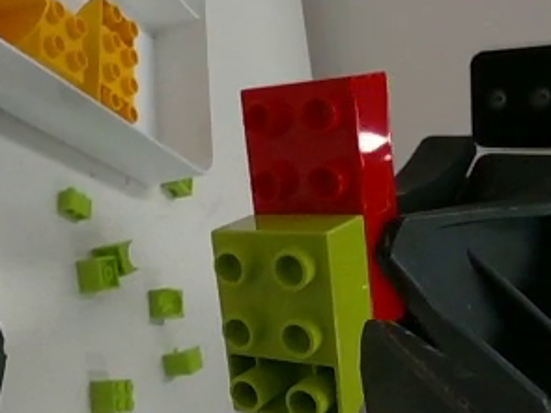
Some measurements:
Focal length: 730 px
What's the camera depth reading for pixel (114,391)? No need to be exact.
33 centimetres.
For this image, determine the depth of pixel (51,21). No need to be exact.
31 centimetres.
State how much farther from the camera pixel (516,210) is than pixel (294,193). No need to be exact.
4 centimetres.
